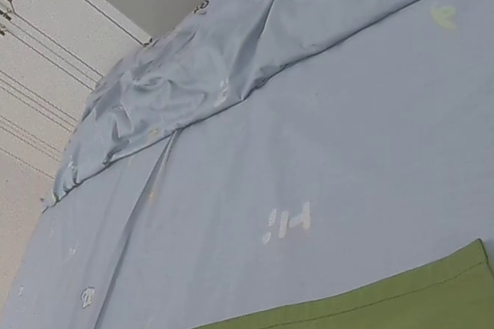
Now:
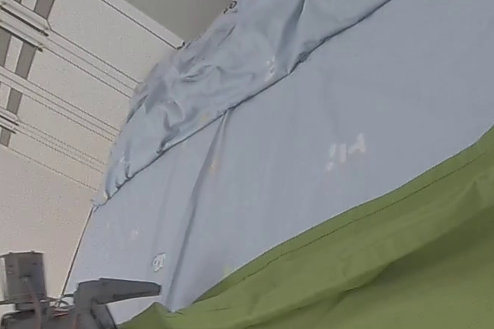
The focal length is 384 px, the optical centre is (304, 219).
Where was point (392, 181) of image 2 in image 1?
[335, 281]
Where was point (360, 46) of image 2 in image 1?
[323, 82]
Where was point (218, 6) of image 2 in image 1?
[190, 4]
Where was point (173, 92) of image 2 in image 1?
[125, 99]
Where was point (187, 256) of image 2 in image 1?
[111, 301]
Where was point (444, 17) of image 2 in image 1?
[427, 62]
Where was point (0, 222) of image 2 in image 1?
out of view
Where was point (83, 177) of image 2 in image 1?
[43, 166]
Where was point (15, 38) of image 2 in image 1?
out of view
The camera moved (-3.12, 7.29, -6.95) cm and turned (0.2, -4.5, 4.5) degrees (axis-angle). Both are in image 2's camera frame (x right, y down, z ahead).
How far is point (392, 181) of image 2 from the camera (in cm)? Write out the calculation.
In image 1: (335, 281)
Lens distortion: small
Corrected for the turn = (335, 281) rotated by (-0.2, 4.5, -4.5) degrees = (371, 279)
Disparity in y = 279 − 181 = 98 px
Pixels from centre = 279 − 219 = 60 px
Depth = (focal length × move down − pixels from centre × move ahead) ÷ disparity = (384 × 7.29 − 60 × (-6.95)) ÷ 98 = (2799.36 − (-417)) ÷ 98 = 3216.36 ÷ 98 = 32.8 cm
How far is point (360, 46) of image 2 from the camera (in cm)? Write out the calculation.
In image 1: (323, 82)
Lens distortion: too large to triangulate
Estimated depth ≈ 45.4 cm
